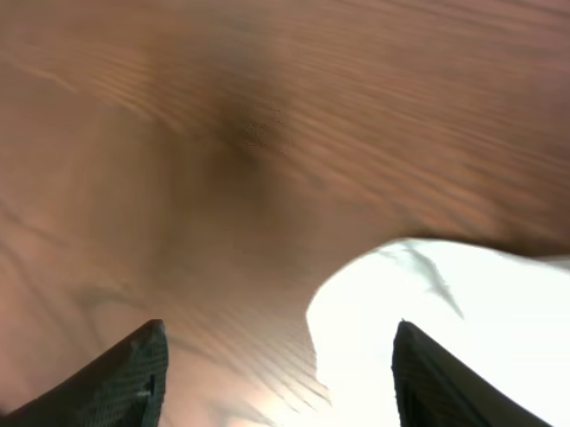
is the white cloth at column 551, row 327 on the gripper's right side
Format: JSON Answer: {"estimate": true}
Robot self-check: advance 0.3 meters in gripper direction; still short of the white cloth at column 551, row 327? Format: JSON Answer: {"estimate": false}
